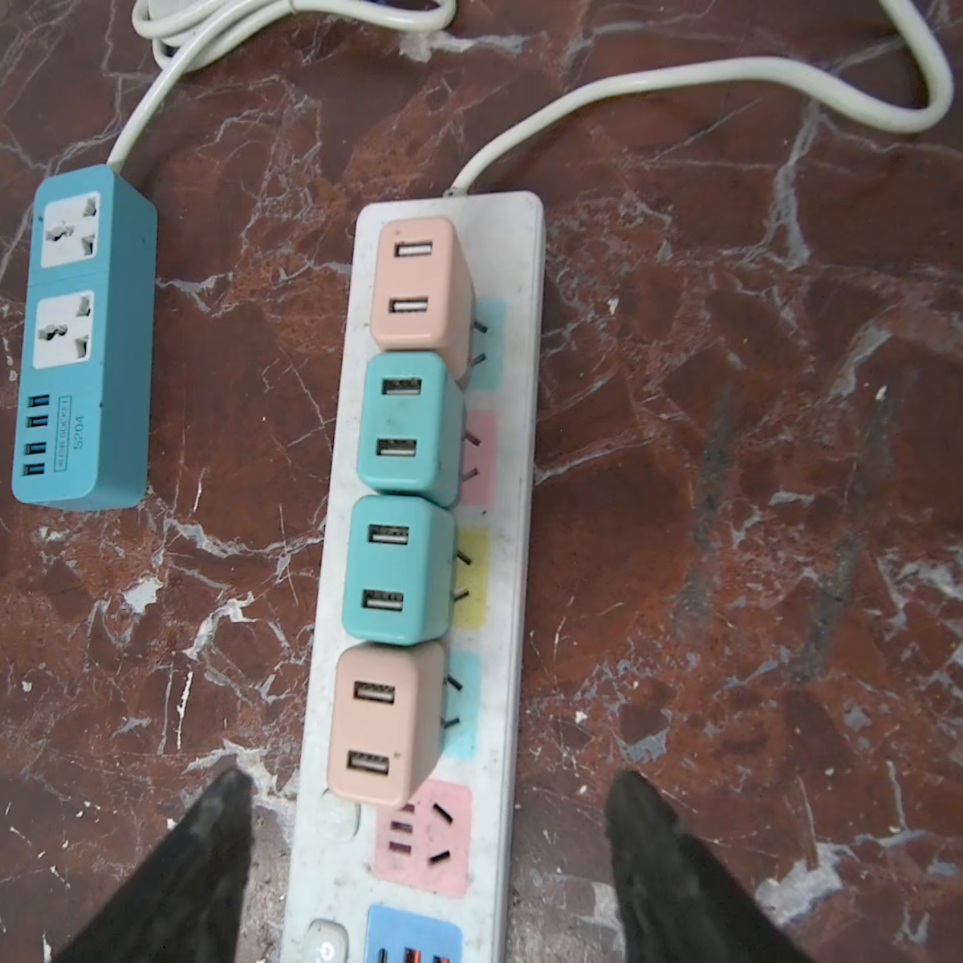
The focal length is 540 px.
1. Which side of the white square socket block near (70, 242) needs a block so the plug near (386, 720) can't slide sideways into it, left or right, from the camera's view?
right
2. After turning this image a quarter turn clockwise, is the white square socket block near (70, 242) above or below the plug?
above
